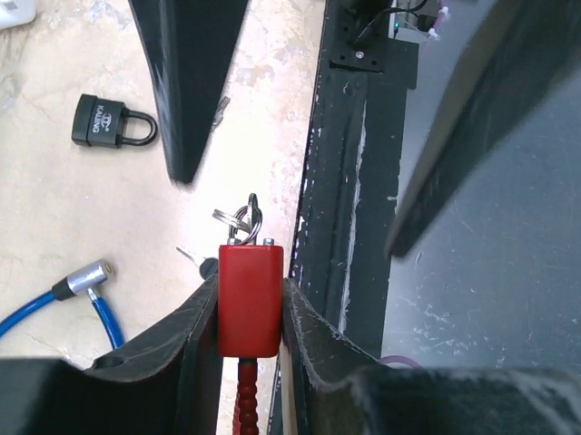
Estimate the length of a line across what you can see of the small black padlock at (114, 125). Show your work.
True size ≈ 5.2 cm
Edge pixels: (110, 147), (120, 102)
Size in the image = sqrt((120 - 110)^2 + (147 - 102)^2) = 46 px
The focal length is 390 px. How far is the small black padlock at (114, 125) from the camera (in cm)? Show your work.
Depth = focal length * true size / size in the image = 390 * 5.2 / 46 = 44.1 cm
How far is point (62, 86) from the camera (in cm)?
46.1
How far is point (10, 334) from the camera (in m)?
0.408
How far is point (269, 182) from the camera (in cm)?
45.9
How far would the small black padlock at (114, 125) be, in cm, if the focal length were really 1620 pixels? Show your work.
Depth = focal length * true size / size in the image = 1620 * 5.2 / 46 = 183.1 cm
